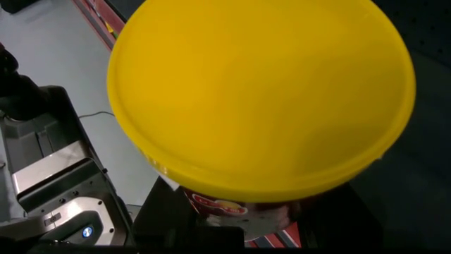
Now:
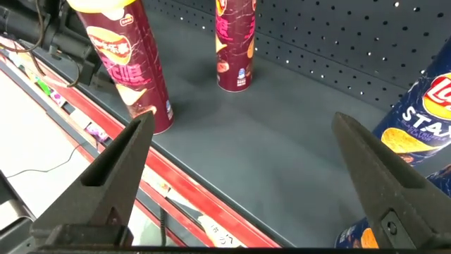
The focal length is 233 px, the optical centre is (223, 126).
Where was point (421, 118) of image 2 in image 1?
out of view
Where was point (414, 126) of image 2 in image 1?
out of view
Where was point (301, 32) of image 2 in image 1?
out of view
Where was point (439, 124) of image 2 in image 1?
out of view
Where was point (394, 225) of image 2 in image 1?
on the gripper
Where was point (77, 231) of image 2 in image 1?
on the gripper
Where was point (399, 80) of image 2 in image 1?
out of view
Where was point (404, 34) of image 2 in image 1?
out of view
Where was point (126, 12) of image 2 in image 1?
out of view
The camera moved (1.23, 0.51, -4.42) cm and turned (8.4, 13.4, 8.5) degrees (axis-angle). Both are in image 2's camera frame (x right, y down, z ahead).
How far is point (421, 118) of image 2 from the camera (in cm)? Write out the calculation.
Match in image 1: out of view, so can't triangulate
Depth by eye ~ 22.3 cm
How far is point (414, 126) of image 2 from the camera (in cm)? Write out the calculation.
Match in image 1: out of view, so can't triangulate
Depth by eye ~ 23.3 cm
